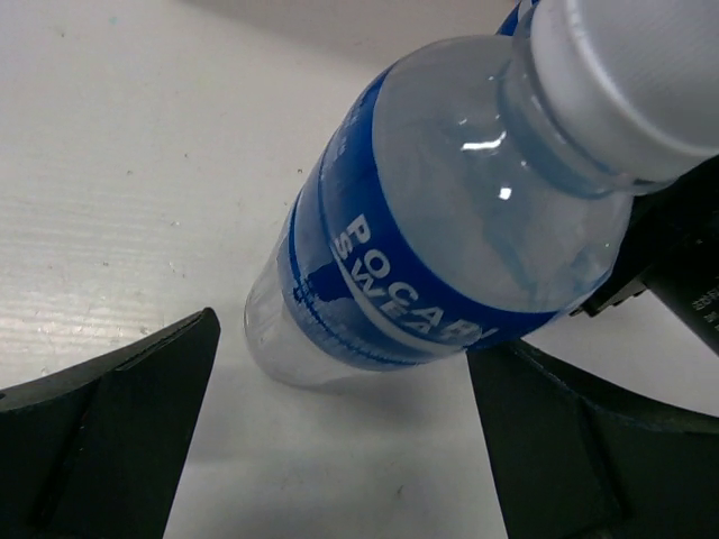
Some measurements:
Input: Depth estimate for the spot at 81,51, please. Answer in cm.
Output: 22.8 centimetres
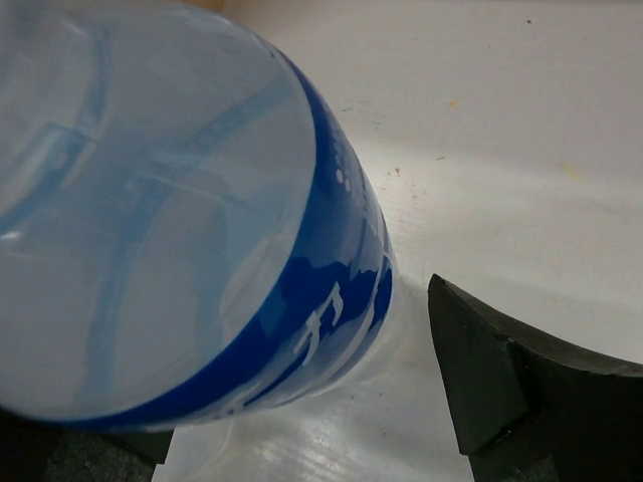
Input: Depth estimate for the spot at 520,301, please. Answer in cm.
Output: 18.5 centimetres
